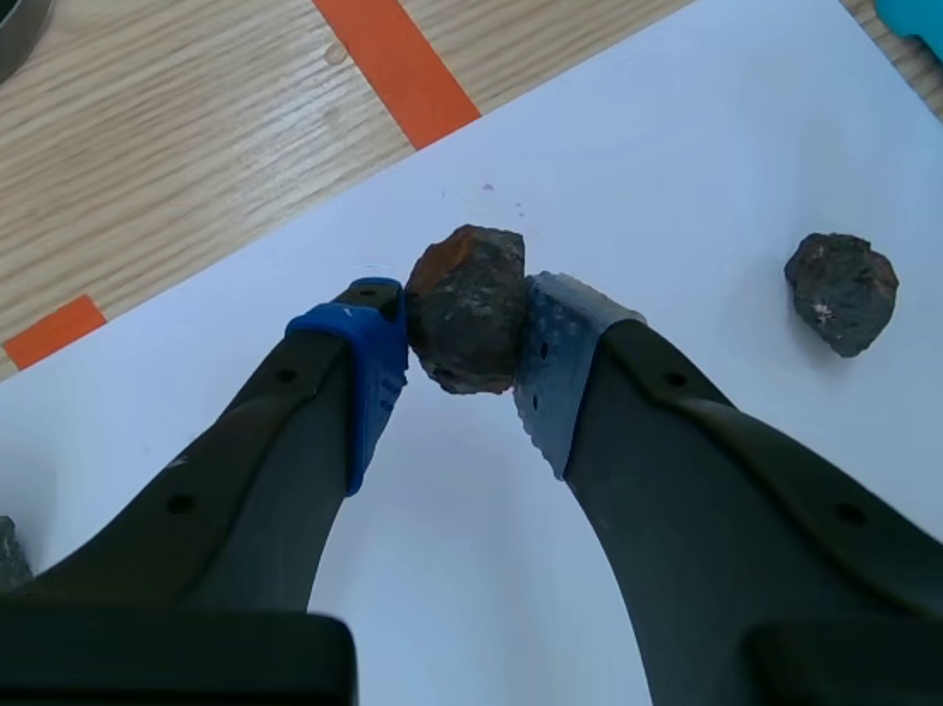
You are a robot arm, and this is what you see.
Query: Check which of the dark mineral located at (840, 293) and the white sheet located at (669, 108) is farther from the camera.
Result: the white sheet
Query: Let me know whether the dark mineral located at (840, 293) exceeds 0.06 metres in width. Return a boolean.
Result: false
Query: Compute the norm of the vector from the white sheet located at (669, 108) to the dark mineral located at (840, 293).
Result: 6.3 centimetres
